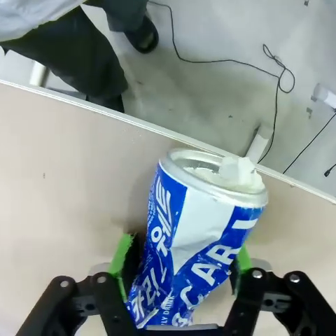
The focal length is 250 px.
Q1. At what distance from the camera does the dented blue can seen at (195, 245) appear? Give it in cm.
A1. 9.7 cm

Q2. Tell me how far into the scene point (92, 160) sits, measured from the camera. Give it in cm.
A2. 14.1 cm

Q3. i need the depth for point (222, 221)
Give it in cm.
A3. 9.5 cm

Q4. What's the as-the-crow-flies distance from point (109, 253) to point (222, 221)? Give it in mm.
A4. 98 mm

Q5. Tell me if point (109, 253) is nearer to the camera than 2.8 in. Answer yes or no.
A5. no

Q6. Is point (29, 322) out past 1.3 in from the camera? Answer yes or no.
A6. yes

